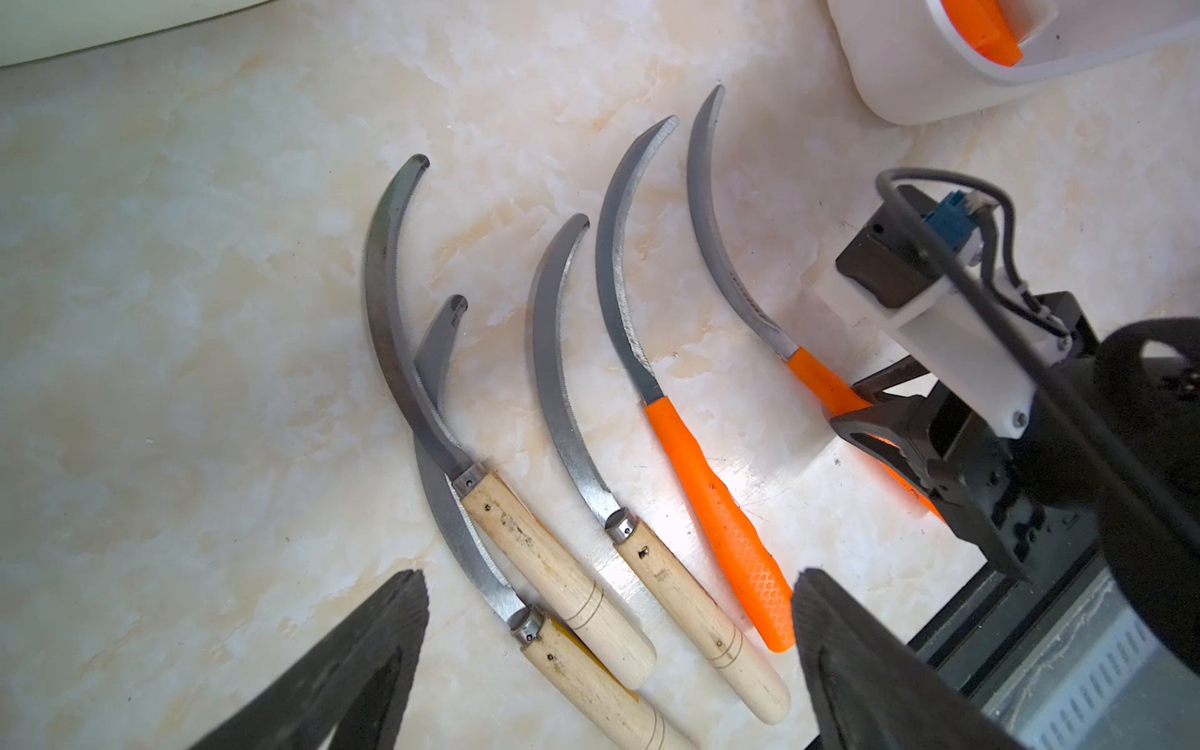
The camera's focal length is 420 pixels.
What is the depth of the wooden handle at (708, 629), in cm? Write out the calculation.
Real span ≈ 12.4 cm
Edges: (628, 537), (785, 716)
Apparent span = √((785 - 628)² + (716 - 537)²) = 238 px
Distance = focal length × real span / apparent span = 420 × 12.4 / 238 = 21.9 cm
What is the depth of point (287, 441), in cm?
20.5
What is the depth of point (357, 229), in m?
0.218
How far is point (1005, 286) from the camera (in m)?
0.150
